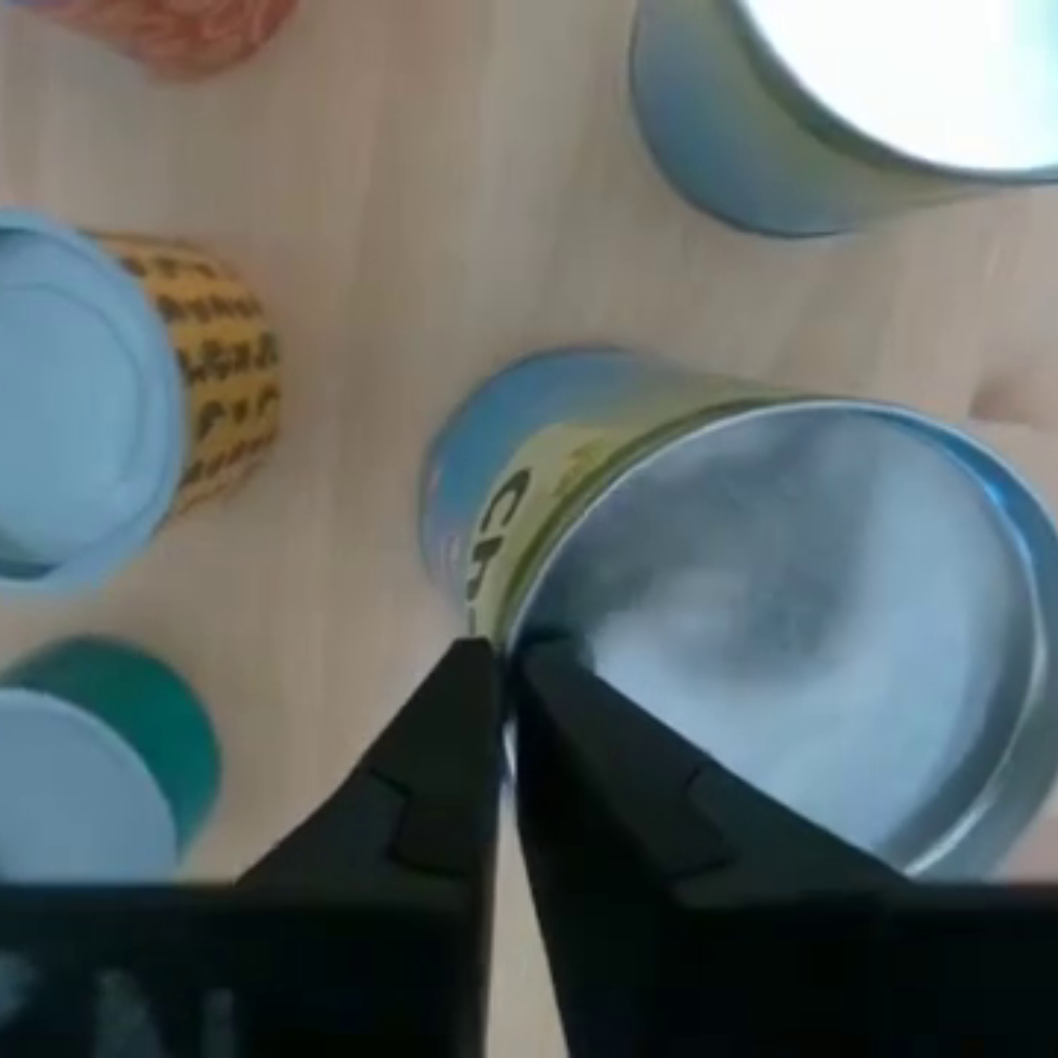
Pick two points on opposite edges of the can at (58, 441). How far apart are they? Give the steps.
Real size ≈ 6.0 cm
Endpoints: (58, 224), (58, 589)
Size in the image = 589 - 224 = 365 px
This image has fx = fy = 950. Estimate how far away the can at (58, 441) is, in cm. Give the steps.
Depth = focal length × real size / size in the image = 950 × 6.0 / 365 = 15.6 cm
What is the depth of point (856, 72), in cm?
9.2
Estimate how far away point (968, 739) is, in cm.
12.2
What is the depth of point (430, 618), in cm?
21.9
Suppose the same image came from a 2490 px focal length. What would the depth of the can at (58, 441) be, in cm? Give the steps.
Depth = focal length × real size / size in the image = 2490 × 6.0 / 365 = 40.9 cm
